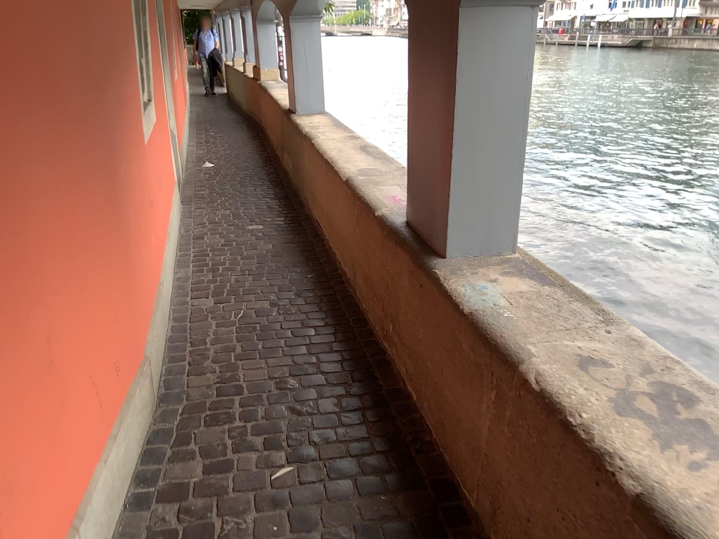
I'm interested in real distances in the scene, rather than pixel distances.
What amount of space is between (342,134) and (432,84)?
2.54 metres

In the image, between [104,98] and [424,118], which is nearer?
[104,98]

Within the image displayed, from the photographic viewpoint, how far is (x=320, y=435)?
2.15 m

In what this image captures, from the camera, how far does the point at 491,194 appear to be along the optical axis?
2.11 metres

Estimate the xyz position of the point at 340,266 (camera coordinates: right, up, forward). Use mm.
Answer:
(-83, 19, 3635)

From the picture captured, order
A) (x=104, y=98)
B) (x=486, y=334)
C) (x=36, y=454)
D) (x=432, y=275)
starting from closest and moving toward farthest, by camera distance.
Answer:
(x=36, y=454) → (x=486, y=334) → (x=104, y=98) → (x=432, y=275)

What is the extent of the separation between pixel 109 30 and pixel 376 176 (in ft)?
5.44

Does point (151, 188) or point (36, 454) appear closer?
point (36, 454)

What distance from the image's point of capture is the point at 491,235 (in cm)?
216

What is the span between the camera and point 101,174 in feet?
5.83

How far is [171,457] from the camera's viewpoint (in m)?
2.03

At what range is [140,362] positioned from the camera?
215cm

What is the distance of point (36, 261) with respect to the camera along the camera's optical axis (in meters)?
1.31

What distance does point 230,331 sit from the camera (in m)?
2.89

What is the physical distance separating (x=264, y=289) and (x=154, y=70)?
143 centimetres

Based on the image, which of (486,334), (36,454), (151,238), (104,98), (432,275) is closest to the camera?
(36,454)

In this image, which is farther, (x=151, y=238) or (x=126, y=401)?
(x=151, y=238)

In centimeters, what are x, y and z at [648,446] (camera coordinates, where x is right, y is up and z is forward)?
(58, -35, 118)

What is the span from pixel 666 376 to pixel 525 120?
99cm

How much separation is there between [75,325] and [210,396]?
922mm

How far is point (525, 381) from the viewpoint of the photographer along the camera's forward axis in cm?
144

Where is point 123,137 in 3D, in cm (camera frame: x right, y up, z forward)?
(-82, 47, 214)

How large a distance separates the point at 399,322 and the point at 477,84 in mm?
1006
